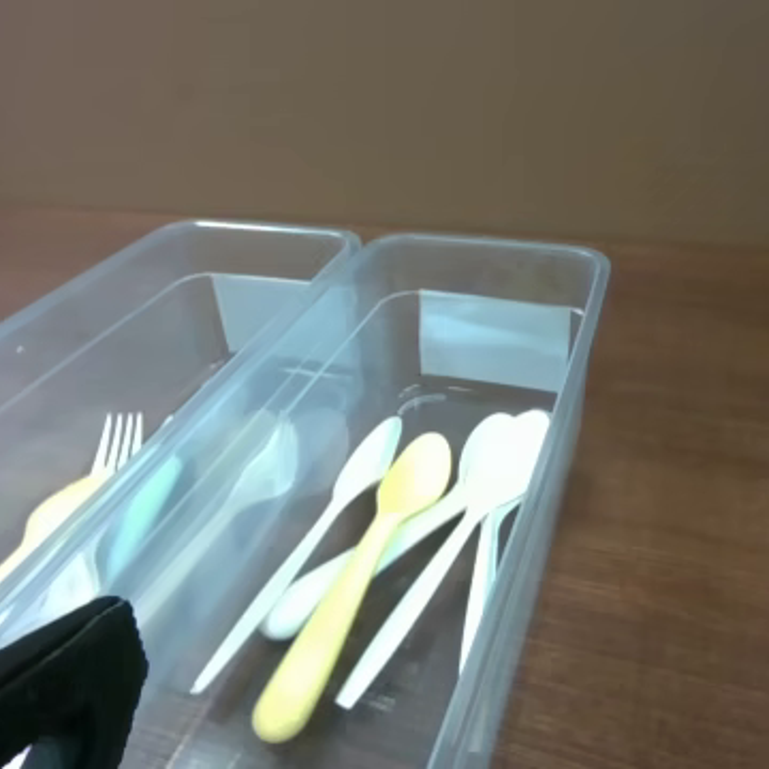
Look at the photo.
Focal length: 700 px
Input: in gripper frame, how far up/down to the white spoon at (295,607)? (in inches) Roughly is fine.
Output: The TCP, moving up or down in the gripper's own frame to center on the white spoon at (295,607), needs to go 5 in down.
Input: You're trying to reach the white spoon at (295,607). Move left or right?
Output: To line up with the white spoon at (295,607), the gripper must shift left.
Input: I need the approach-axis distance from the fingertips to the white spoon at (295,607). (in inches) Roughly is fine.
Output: The fingertips would draw even with the white spoon at (295,607) after a forward move of 6 in.
